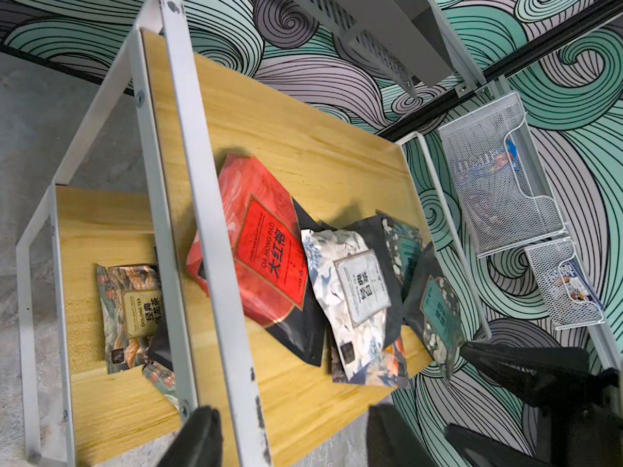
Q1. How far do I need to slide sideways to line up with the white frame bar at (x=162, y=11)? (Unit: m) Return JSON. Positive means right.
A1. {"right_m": -0.057}

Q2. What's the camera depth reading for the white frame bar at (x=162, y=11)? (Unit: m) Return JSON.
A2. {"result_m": 0.148}

